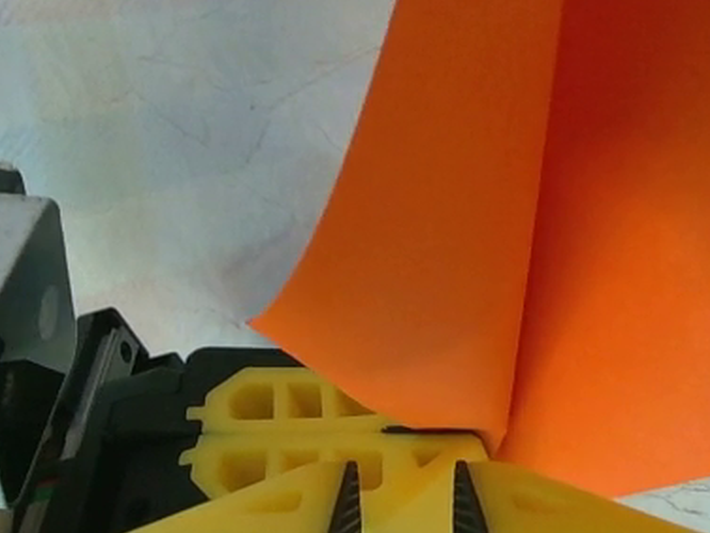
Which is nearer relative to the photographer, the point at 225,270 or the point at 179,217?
the point at 225,270

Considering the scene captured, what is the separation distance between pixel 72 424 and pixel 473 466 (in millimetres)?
125

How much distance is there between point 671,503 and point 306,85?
0.13 metres

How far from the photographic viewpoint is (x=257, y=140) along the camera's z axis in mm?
229

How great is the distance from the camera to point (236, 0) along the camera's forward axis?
21.4 centimetres

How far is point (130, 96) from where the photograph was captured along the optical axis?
29.8 cm

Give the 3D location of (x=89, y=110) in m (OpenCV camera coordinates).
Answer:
(-0.122, -0.072, 0.342)

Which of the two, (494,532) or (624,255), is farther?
(624,255)

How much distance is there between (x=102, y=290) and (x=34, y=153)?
100 mm

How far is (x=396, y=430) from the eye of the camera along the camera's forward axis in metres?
0.16

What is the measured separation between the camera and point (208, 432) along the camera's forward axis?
165mm

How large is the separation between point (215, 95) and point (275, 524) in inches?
7.46

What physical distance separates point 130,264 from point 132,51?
110mm

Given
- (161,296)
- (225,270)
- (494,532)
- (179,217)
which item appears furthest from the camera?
(161,296)

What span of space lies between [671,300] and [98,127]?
0.29 m

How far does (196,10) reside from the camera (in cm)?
23.4

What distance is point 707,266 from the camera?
10.8cm

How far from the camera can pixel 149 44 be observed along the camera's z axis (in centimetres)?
27.1

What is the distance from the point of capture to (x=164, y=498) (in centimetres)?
15.6

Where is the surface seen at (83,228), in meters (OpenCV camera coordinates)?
(-0.145, -0.021, 0.403)

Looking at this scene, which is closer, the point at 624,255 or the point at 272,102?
the point at 624,255

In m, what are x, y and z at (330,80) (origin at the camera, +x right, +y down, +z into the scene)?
(-0.006, -0.048, 0.189)

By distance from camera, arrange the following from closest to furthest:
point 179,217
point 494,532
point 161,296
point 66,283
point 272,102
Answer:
point 494,532
point 66,283
point 272,102
point 179,217
point 161,296
